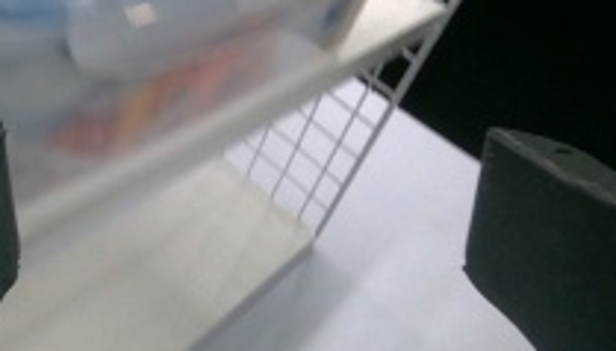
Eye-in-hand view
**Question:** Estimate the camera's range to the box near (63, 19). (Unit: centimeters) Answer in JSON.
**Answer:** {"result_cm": 11.4}

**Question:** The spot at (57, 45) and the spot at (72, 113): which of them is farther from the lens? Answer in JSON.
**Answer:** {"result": "spot at (72, 113)"}

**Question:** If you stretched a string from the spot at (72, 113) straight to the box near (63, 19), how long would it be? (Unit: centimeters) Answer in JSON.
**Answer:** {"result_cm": 3.3}

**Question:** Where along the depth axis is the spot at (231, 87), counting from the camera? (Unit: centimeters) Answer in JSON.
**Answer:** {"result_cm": 20.3}

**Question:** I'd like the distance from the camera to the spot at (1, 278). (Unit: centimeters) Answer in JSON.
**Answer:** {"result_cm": 9.8}

